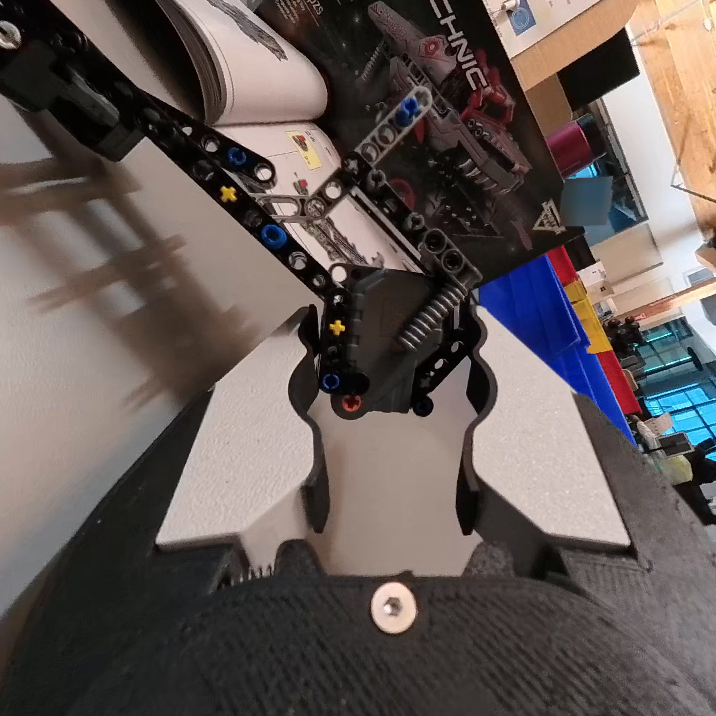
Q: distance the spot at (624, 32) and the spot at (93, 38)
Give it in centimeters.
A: approximately 163.8 centimeters
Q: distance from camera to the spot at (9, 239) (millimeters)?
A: approximately 109 millimeters
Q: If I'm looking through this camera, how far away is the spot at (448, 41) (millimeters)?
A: approximately 242 millimeters
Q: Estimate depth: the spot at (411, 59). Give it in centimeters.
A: approximately 25.4 centimeters
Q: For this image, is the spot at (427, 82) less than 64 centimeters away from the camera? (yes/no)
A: yes
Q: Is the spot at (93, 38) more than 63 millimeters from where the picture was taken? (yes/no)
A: yes
